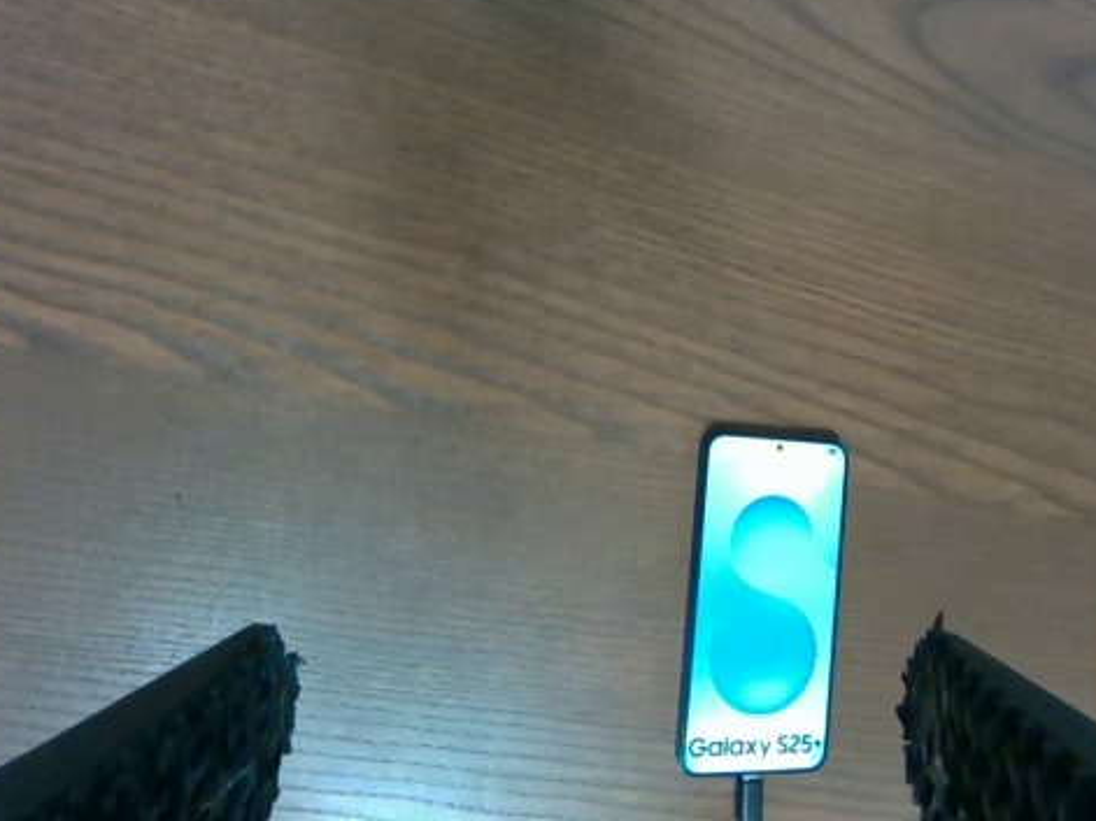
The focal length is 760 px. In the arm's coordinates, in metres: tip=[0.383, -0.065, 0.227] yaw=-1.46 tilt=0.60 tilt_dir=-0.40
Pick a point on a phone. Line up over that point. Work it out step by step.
Phone: at (773, 470)
Going straight down, the gripper lands at: (426, 513)
Error right in the image ≈ 0.158 m
Error up in the image ≈ 0.018 m
Image right, in the arm's axes = (cos(yaw), sin(yaw)) = (cos(-1.46), sin(-1.46)) = (0.111, -0.994)
Image up, in the arm's axes = (-sin(yaw), cos(yaw)) = (0.994, 0.111)
Move = error right · image right + error up · image up = 0.158 · (0.111, -0.994) + 0.018 · (0.994, 0.111) = (0.035, -0.155) m
Target = tip + move = (0.383, -0.065) + (0.035, -0.155) = (0.418, -0.220) m
Length of the move = √(0.035² + (-0.155)²) = 0.159 m
Lined up before moving (within 0.02 m)? 0.159 ≥ 0.02, so no
